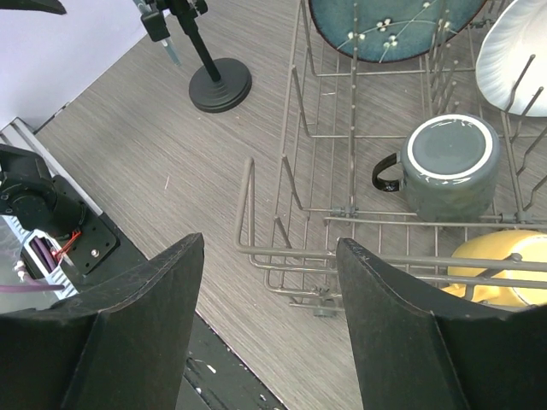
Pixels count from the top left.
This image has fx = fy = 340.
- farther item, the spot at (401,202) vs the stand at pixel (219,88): The stand at pixel (219,88)
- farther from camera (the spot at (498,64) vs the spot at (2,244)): The spot at (2,244)
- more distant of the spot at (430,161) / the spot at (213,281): The spot at (213,281)
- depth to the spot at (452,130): 312 millimeters
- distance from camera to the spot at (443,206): 326 millimeters
